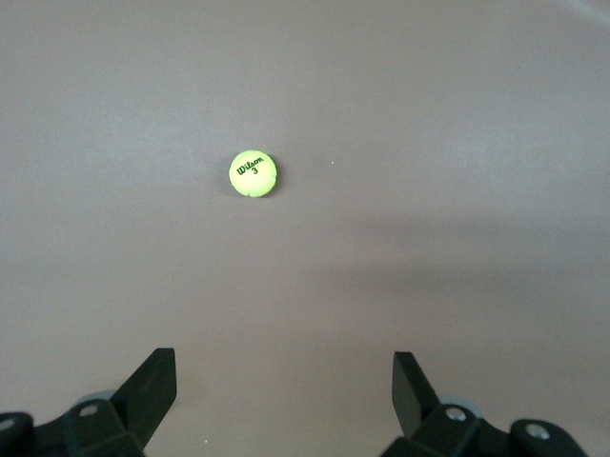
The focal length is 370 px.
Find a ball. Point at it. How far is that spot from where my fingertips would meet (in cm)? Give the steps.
Where the fingertips would meet: pixel (284, 372), depth ≈ 16.4 cm
Ball: pixel (253, 171), depth ≈ 52.7 cm
Forward = object depth - fingertip depth = 52.7 - 16.4 = 36.3 cm
Right of the fingertips ≈ -6.8 cm
Down from the fingertips ≈ -14.9 cm
Straight-line distance = √(forward² + right² + down²) = √(36.3² + (-6.8)² + (-14.9)²) = 39.8 cm
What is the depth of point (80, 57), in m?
0.56
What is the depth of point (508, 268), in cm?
61.7
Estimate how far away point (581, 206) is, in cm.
60.5
